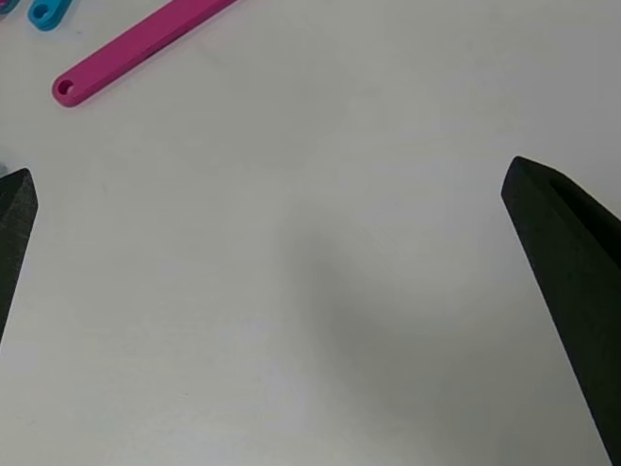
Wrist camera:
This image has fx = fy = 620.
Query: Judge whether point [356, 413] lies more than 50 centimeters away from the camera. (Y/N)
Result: N
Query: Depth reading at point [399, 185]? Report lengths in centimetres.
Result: 27.6 centimeters
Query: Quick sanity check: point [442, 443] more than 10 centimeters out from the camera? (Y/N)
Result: Y
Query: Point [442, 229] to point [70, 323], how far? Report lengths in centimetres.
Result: 17.1 centimeters
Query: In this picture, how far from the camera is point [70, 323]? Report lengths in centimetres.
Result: 27.4 centimeters
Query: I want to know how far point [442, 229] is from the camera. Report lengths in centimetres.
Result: 26.8 centimeters
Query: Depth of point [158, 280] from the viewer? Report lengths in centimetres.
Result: 27.5 centimeters
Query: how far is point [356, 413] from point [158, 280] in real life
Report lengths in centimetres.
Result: 10.3 centimeters
